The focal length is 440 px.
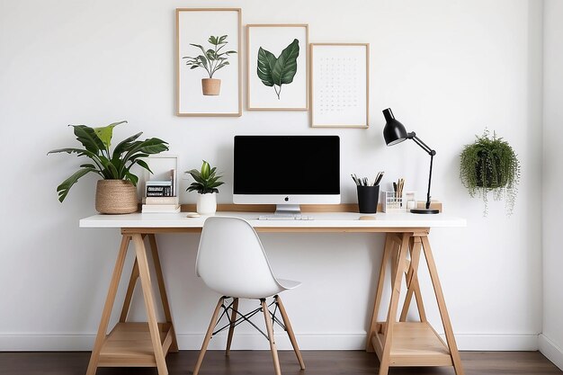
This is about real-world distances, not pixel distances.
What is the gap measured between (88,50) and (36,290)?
147 centimetres

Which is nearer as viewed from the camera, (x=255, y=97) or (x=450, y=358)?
(x=450, y=358)

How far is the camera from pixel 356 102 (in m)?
2.63

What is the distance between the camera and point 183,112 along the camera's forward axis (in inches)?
103

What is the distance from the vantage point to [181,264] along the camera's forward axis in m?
2.66

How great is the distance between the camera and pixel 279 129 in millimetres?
2646

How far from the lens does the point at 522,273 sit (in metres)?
2.65

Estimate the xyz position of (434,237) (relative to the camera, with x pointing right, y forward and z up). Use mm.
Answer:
(922, 2670, -303)

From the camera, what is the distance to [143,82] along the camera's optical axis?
2.64 m

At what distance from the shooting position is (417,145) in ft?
8.71

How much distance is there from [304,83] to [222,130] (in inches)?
22.2

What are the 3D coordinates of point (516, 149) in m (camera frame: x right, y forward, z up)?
(1.40, 2.64, 0.23)

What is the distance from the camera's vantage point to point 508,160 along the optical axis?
2469 millimetres

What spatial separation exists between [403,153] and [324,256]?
780 millimetres

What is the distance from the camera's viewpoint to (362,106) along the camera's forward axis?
2.63 m

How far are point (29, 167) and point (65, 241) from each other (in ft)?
1.60

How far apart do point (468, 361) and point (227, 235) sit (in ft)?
5.18

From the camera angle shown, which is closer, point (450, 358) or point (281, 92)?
point (450, 358)

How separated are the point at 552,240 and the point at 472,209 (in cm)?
45

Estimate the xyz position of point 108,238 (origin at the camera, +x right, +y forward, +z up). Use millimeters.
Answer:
(-1044, 2676, -309)
